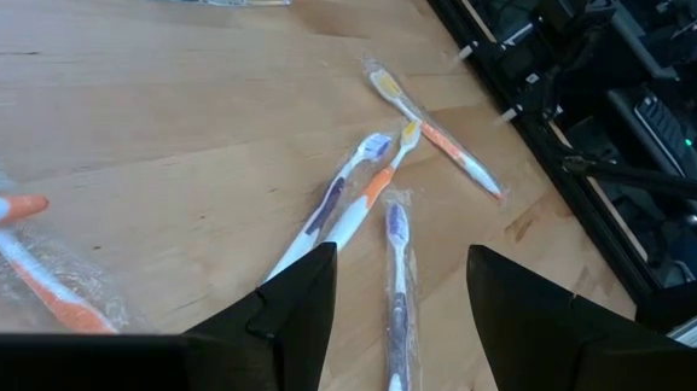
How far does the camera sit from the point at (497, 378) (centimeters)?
~8.6 centimeters
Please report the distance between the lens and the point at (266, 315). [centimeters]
~6.6 centimeters
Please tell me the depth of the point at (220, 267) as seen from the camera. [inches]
~7.8 inches
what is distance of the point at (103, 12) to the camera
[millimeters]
~228 millimeters
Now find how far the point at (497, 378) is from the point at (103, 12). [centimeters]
~26.9 centimeters
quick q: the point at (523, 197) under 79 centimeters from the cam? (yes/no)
yes
